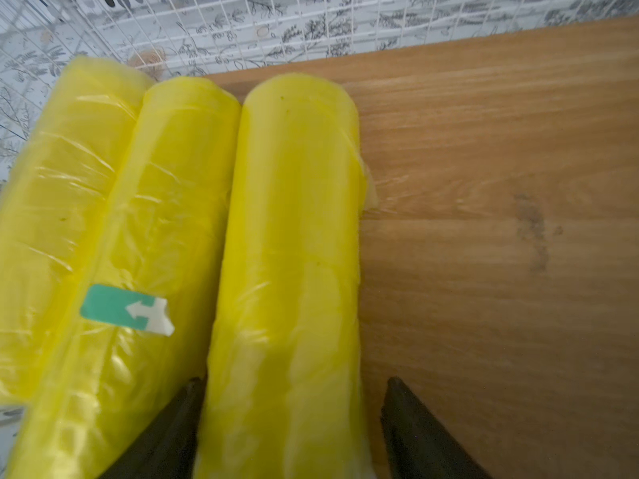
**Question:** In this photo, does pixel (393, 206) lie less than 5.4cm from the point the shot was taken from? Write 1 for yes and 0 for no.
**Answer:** 0

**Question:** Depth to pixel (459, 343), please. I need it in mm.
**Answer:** 103mm

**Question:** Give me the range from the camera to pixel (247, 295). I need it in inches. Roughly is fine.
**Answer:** 3in

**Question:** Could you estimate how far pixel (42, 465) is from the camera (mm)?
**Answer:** 62mm

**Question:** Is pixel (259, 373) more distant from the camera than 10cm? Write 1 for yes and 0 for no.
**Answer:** 0

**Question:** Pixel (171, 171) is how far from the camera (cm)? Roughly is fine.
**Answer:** 9cm

